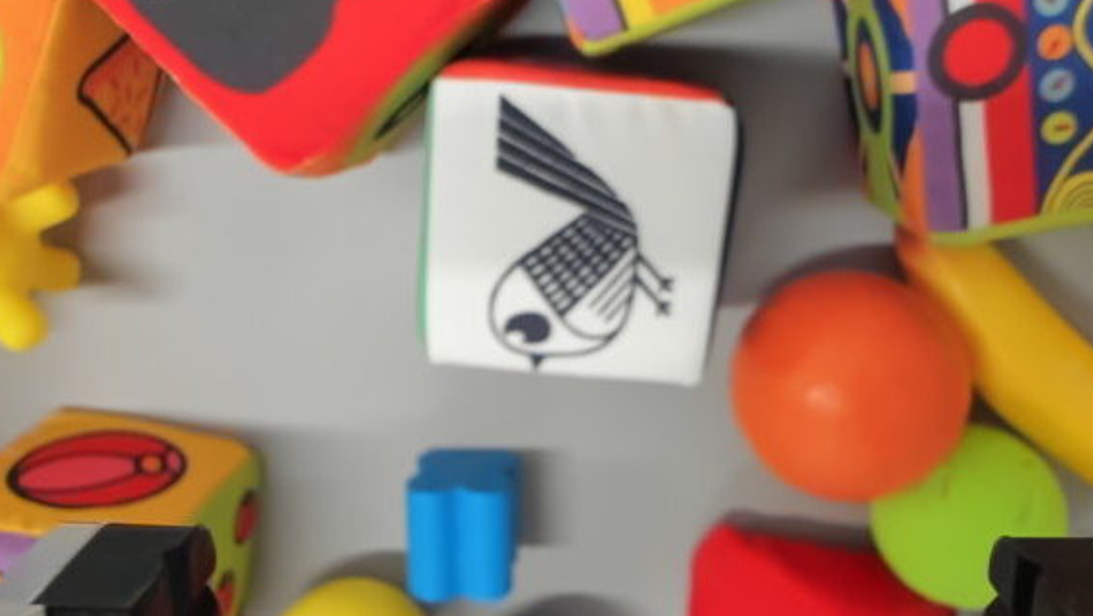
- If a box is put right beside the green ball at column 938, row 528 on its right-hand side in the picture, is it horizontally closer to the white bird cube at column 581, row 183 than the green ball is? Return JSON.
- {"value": "no"}
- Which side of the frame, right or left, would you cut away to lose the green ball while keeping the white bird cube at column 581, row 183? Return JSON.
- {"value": "right"}
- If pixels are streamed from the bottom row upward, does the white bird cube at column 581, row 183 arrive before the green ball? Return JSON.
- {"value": "no"}
